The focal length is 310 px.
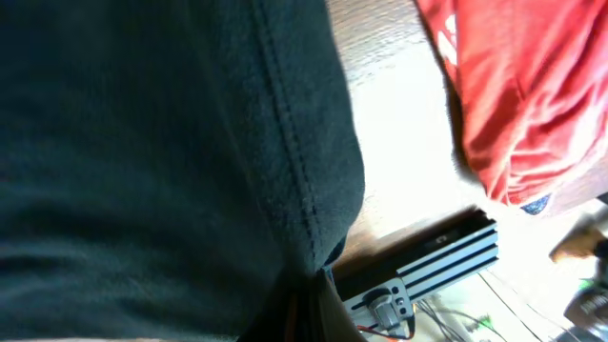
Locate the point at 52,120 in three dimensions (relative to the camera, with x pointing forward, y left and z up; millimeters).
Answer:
(176, 146, 29)

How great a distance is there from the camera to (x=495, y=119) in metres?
0.224

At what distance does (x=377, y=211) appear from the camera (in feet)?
0.882

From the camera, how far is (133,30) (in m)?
0.162

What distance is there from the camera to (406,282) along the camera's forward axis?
0.981 ft

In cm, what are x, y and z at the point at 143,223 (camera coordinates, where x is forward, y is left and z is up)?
(20.1, 10.5, -3.4)

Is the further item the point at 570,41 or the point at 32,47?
the point at 570,41

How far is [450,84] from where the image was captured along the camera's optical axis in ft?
0.738

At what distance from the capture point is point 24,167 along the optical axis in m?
0.182

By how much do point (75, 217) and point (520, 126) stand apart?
31.0 centimetres

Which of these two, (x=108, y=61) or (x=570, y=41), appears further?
(x=570, y=41)

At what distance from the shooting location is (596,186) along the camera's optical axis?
313 mm

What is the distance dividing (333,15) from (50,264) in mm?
244

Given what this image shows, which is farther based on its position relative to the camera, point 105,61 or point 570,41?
point 570,41

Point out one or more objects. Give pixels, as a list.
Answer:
- hem [284, 142]

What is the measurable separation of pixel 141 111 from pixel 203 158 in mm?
44

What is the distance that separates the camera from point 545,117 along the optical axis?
0.228 meters

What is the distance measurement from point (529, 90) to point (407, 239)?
0.514 feet
